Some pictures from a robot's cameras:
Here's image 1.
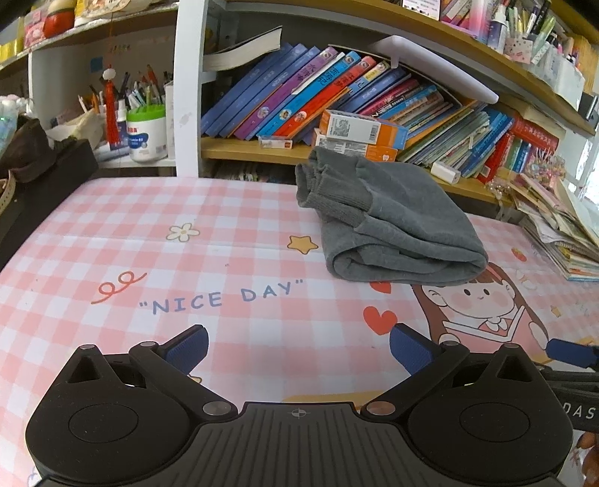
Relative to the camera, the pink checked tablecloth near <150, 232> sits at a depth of 30.0 cm.
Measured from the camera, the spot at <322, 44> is 42.0 cm away.
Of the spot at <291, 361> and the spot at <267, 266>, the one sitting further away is the spot at <267, 266>.
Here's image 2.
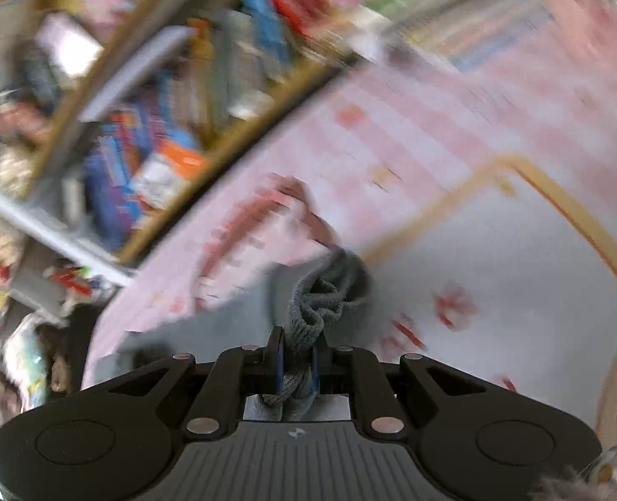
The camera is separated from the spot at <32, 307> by 71.5 cm.
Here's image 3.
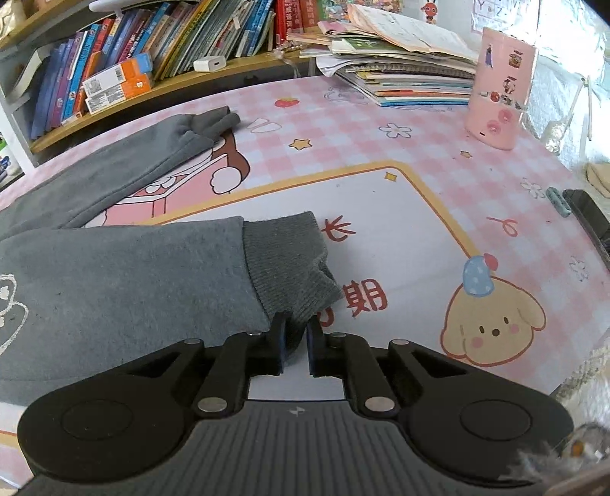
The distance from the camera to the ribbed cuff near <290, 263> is 16.5 cm.
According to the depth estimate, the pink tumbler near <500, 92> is 24.3 cm from the camera.
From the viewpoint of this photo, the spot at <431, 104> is 37.9 cm away.
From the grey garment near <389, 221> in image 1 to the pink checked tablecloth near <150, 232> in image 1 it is 26.9 cm.
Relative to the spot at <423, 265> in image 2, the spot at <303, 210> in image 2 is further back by 12.2 cm.
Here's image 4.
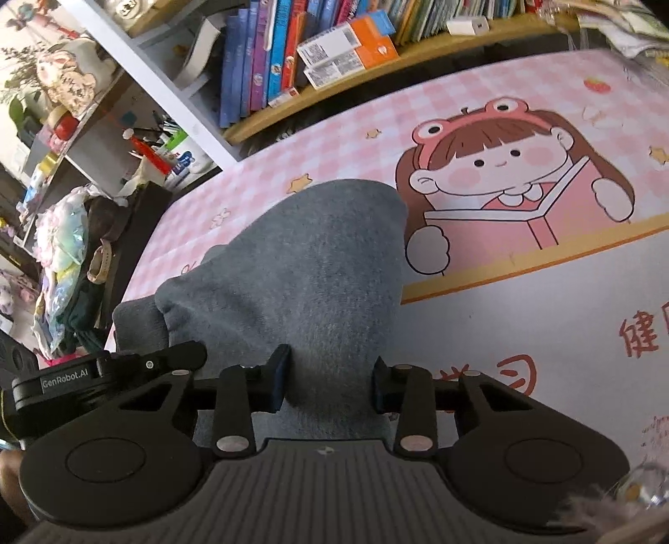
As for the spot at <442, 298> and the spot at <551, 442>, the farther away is the spot at <442, 298>.
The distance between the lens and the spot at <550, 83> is 24.5 cm.
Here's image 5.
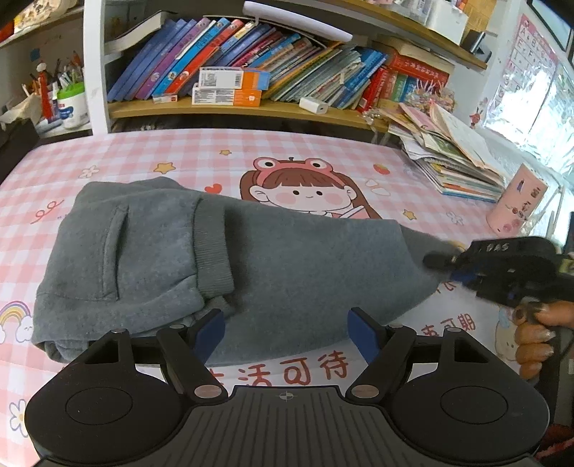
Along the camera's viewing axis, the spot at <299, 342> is 23.0 cm out.
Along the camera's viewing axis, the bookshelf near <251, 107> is 51.0 cm out.
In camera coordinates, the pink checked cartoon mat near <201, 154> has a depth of 42.1 cm.
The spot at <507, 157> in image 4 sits 22.7 cm from the camera.
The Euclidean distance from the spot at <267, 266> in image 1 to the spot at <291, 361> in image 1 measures 11.0 cm.
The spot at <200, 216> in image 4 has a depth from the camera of 48.7 cm.
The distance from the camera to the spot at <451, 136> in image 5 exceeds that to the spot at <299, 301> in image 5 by 21.8 cm.
